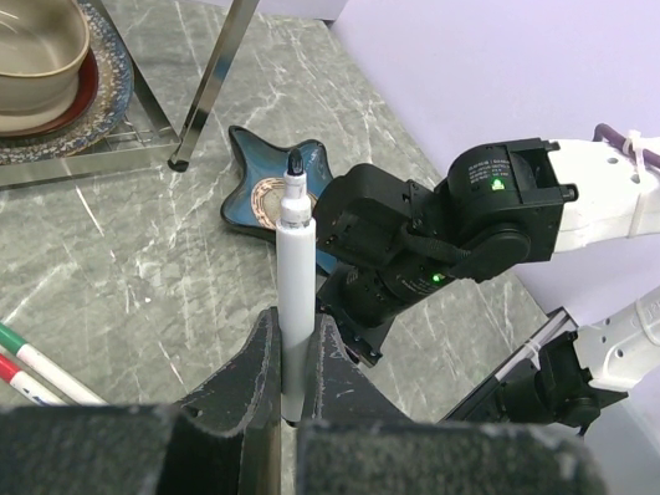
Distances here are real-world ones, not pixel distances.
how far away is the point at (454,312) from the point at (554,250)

The estimated distance from the point at (454,312) to the point at (554,250) is 13.9 inches.

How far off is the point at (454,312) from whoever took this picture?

The point at (454,312) has a depth from the camera of 26.7 inches.

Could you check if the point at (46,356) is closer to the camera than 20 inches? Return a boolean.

True

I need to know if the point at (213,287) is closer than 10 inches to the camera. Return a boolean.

False

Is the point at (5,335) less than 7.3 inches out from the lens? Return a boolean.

False

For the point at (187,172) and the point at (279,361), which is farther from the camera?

Looking at the point at (187,172) and the point at (279,361), the one further back is the point at (187,172).

